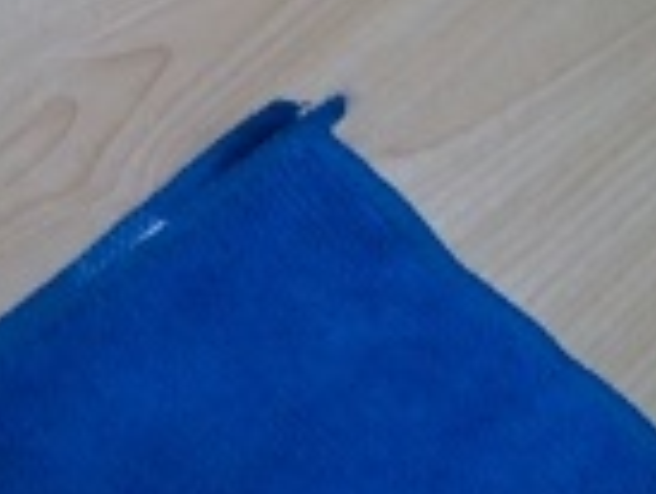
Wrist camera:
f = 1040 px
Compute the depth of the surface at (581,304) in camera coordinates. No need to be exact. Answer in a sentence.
Measured from the camera, the surface at (581,304) is 21 centimetres away.
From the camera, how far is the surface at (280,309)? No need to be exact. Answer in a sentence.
The image puts the surface at (280,309) at a depth of 19 centimetres.
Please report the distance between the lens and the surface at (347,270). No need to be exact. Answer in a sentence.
In camera coordinates, the surface at (347,270) has a depth of 20 centimetres.
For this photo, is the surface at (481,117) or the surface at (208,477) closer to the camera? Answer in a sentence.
Comparing how far the surface at (481,117) and the surface at (208,477) are from the camera, the nearer is the surface at (208,477).
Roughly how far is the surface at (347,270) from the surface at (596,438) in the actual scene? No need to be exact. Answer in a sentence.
Taking depth into account, the surface at (347,270) and the surface at (596,438) are 5 centimetres apart.
